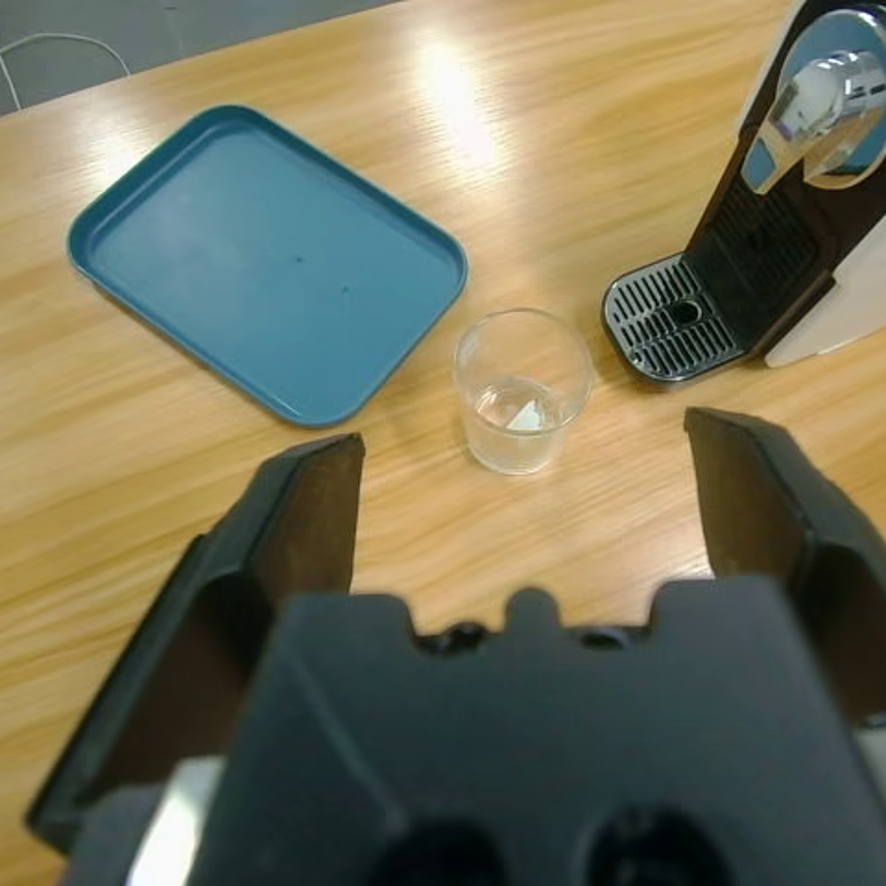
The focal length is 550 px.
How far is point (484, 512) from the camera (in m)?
0.34
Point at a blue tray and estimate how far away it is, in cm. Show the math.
Position in the image: (248, 244)
Edge pixels: (198, 356), (333, 160)
Span in the image = √((333 - 198)² + (356 - 160)²) = 238 px
Actual span ≈ 17.3 cm
Depth = focal length · actual span / span in the image = 550 · 17.3 / 238 = 40.0 cm
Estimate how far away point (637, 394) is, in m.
0.37
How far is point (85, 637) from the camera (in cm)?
30.5
